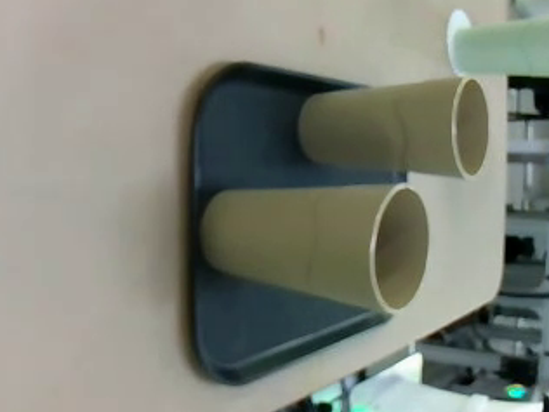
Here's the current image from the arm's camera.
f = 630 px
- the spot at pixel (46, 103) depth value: 37.3 cm.
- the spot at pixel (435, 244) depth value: 82.2 cm.
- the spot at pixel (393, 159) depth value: 51.8 cm.
